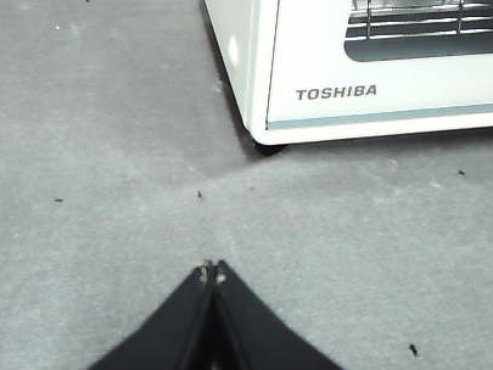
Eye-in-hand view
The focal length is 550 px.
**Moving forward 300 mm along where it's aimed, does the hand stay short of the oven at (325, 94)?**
No

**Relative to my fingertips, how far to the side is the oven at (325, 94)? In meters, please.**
From here, 0.055 m right.

